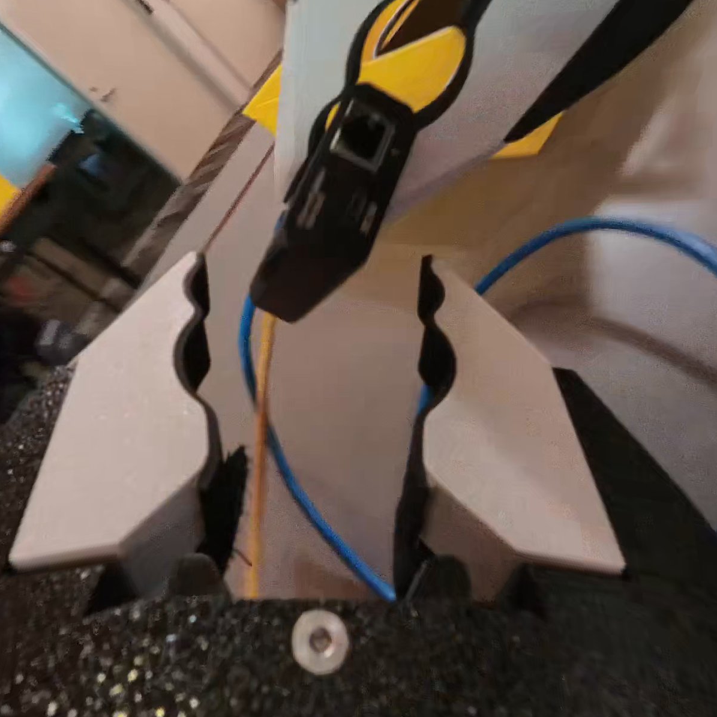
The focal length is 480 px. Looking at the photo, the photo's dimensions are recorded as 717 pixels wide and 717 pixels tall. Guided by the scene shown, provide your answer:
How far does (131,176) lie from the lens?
12.483ft

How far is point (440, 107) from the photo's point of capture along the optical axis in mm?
134

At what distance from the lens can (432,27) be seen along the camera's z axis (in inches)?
15.05

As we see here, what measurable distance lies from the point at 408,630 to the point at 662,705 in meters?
0.025

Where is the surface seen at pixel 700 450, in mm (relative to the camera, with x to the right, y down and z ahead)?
(113, 28, 178)

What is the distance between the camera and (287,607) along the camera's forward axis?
55 mm

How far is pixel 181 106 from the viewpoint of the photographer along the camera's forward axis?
13.133ft

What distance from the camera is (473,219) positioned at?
312mm

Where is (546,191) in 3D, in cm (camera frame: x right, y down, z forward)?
(10.8, -10.1, 28.5)

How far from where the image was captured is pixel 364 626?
0.055 meters

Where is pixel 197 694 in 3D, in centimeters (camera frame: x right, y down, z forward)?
(-1.6, 3.1, 4.9)

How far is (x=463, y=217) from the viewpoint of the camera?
32.0 cm

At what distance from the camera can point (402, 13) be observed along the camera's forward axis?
1.222 feet
